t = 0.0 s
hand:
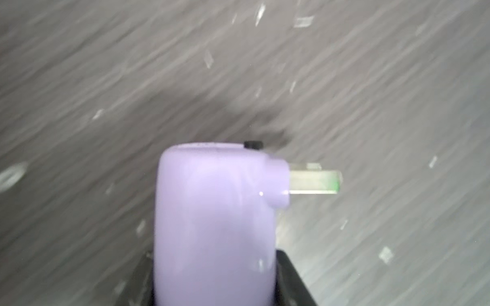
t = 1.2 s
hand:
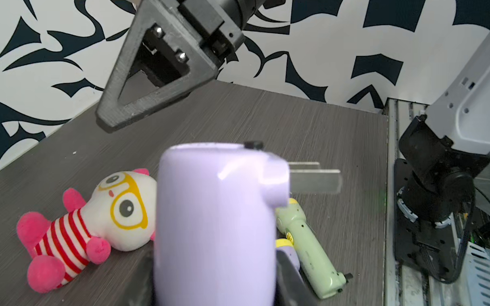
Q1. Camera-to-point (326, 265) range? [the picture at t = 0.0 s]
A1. 12.2 cm

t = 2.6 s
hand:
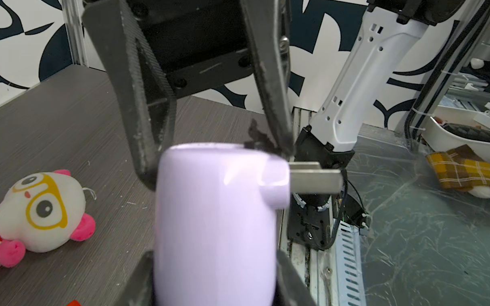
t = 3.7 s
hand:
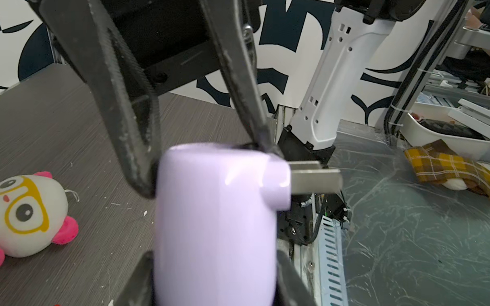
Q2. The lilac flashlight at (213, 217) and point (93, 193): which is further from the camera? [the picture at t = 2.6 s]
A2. Point (93, 193)

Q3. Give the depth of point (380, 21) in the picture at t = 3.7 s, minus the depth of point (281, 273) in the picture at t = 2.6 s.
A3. 25.0 cm

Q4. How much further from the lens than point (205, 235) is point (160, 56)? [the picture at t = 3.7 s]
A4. 6.5 cm

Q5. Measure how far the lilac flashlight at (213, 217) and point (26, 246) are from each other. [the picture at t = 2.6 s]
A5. 41.9 cm

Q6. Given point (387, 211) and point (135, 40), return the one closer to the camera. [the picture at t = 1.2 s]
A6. Point (135, 40)

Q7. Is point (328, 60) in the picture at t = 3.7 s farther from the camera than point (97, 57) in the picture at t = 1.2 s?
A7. No

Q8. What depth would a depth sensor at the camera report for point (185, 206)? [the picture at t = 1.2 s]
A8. 7.1 cm

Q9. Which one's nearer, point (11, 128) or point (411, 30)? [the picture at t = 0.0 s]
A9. Point (11, 128)

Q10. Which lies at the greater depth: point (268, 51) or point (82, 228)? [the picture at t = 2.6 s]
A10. Point (82, 228)

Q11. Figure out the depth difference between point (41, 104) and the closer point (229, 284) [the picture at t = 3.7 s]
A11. 54.0 cm

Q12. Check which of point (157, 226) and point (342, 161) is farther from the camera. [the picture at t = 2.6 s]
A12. Point (342, 161)

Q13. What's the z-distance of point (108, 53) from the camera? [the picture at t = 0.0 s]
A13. 8.5 cm

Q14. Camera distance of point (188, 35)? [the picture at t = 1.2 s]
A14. 16.8 cm

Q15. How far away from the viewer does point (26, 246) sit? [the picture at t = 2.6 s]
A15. 35.3 cm

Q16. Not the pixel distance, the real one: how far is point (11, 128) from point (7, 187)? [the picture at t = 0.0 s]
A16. 1.8 cm

